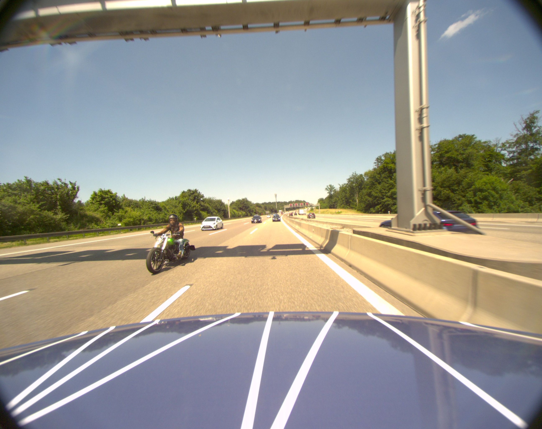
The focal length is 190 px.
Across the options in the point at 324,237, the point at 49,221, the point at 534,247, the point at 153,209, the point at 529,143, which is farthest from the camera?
the point at 529,143

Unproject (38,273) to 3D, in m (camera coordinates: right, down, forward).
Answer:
(-7.47, 1.82, 6.08)

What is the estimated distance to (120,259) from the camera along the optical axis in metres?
7.85

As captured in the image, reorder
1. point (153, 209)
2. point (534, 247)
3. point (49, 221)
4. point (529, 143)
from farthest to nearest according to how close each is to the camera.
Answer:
point (529, 143), point (153, 209), point (49, 221), point (534, 247)

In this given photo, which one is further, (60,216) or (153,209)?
(153,209)

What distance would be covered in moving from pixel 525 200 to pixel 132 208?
8275 cm

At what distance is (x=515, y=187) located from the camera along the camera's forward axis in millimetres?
44257

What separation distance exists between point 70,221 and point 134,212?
8203 millimetres

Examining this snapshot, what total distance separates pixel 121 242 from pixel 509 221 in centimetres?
1993

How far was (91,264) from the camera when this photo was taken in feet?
23.5

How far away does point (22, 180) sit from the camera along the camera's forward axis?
19848 millimetres

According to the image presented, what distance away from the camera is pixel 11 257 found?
917cm

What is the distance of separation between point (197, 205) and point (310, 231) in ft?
162

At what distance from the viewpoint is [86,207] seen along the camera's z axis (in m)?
26.4

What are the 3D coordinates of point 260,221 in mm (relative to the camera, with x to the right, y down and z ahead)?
(-2252, 936, 36088)

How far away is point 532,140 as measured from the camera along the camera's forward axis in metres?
48.8

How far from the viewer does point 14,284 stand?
515 cm

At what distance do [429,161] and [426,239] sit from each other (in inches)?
3227

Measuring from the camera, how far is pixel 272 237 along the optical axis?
45.9 ft

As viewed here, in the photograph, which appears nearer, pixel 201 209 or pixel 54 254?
pixel 54 254

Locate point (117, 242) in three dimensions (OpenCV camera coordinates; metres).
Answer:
(-10.92, 1.84, 13.44)

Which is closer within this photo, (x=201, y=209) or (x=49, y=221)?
(x=49, y=221)

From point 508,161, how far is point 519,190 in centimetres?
1627
